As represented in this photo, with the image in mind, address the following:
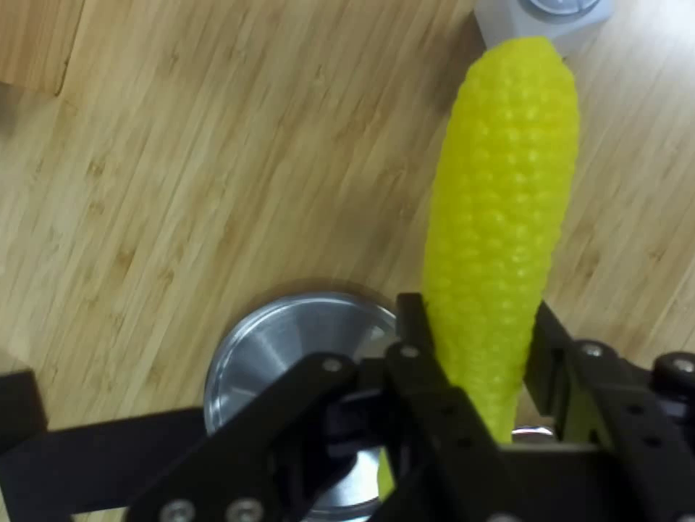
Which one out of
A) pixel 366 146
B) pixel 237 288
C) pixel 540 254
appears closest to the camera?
pixel 540 254

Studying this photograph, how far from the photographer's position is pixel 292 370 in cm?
11.8

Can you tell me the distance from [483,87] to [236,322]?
0.188 metres

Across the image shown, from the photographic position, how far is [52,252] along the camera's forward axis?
11.37 inches

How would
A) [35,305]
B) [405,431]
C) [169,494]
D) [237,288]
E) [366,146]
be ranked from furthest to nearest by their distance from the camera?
[35,305] > [237,288] > [366,146] > [405,431] > [169,494]

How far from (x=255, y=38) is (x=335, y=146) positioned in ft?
0.207

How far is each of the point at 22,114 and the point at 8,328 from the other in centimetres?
11.4

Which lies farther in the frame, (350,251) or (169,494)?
(350,251)

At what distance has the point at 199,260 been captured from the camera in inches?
10.82

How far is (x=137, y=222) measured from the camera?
27.8 cm

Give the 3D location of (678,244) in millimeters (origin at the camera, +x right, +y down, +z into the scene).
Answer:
(149, -7, 231)

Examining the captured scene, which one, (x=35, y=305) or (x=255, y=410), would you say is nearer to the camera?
(x=255, y=410)

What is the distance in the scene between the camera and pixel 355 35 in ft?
0.805

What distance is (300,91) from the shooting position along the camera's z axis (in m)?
0.254

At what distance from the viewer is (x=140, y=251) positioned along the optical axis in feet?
0.918

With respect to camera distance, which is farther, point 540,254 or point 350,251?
point 350,251

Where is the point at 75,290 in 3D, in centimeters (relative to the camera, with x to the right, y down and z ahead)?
(-14.3, 1.6, 29.0)

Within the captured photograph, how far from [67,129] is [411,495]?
0.874 ft

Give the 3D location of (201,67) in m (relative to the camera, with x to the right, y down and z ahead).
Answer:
(-0.070, -0.093, 0.261)

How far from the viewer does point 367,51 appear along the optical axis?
24.5 centimetres

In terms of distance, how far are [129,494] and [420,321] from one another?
0.767 ft

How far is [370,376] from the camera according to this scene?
0.124 m

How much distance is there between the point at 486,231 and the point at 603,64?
14.5 centimetres
